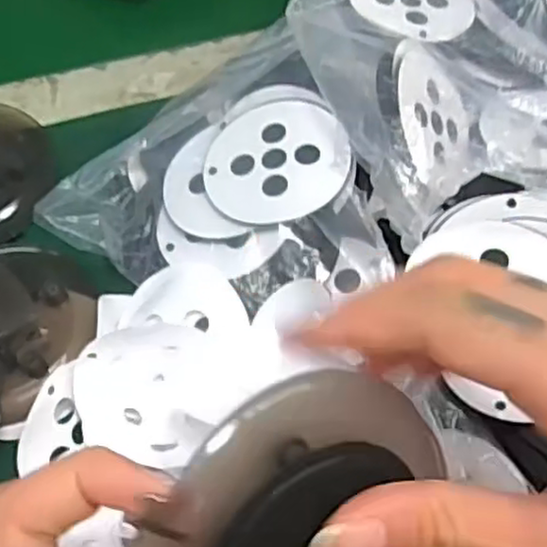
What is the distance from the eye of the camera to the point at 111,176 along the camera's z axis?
1.100ft

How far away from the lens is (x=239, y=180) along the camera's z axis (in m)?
0.294

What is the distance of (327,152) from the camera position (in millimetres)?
291

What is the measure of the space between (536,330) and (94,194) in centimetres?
23.4

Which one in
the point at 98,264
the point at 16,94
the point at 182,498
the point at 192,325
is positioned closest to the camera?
the point at 182,498

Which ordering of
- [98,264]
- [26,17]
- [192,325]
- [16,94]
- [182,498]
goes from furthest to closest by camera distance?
[26,17] → [16,94] → [98,264] → [192,325] → [182,498]

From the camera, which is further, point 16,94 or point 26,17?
point 26,17

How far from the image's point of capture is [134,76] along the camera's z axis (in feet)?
1.296

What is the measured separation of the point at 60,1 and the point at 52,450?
648mm

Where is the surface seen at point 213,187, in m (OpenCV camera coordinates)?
(-0.026, -0.036, 0.297)

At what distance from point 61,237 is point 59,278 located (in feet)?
0.074

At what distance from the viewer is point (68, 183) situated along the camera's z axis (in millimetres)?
333

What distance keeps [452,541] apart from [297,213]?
155 mm

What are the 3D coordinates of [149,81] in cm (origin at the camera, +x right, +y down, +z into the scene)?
(-7.0, -10.6, 39.2)

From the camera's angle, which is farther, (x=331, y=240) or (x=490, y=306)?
(x=331, y=240)

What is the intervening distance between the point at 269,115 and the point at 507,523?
0.668 ft

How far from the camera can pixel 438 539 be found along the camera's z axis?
0.154 m

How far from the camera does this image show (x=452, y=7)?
349 millimetres

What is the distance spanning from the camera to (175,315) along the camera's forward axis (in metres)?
0.277

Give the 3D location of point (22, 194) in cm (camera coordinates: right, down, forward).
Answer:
(-12.8, -3.9, 34.8)

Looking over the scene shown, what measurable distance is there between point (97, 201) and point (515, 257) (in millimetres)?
188

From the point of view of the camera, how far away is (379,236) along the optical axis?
0.275m

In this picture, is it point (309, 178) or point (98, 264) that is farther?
point (98, 264)
